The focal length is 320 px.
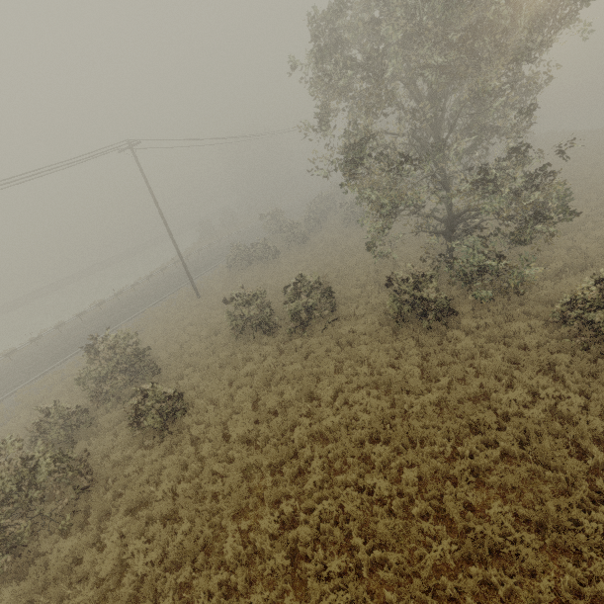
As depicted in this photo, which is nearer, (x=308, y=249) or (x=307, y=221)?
(x=308, y=249)

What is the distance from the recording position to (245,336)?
687 inches

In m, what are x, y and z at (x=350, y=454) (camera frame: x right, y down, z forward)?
(1.46, 4.61, 9.60)

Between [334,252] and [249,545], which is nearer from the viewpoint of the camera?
[249,545]

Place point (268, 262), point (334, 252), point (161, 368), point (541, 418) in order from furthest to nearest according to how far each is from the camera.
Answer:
point (268, 262)
point (334, 252)
point (161, 368)
point (541, 418)

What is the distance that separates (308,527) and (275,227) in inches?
1261

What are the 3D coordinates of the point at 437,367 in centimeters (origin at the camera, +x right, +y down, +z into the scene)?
(483, 233, 1136)

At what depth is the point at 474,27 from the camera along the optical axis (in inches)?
377

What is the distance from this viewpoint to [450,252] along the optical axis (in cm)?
1612

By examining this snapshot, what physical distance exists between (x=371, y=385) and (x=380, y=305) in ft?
19.1

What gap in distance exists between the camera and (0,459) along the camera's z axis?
30.7 feet

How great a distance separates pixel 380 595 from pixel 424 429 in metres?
4.07

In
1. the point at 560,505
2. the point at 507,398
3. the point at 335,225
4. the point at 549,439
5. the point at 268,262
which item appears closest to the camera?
the point at 560,505

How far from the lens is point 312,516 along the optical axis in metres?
8.02

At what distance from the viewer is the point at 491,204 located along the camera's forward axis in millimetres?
11870

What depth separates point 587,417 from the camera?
8.01 meters

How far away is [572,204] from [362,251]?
13752mm

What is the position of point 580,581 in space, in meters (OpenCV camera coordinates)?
(5.22, 5.25, 5.99)

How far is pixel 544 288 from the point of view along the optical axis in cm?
1390

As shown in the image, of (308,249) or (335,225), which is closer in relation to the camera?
(308,249)

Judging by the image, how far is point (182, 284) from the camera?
3143 cm
